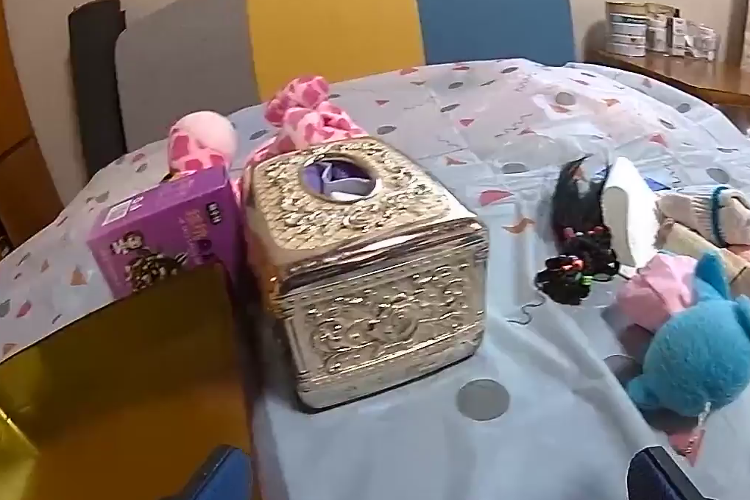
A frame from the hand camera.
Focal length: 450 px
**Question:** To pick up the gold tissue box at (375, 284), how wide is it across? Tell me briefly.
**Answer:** Around 11.5 centimeters, I'd say.

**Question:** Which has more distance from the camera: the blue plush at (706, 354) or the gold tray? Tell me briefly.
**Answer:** Looks like the gold tray.

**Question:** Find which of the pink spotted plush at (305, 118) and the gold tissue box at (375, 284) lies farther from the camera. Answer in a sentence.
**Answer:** That's the pink spotted plush.

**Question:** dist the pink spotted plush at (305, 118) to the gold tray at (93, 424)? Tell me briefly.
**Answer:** roughly 28.4 centimeters

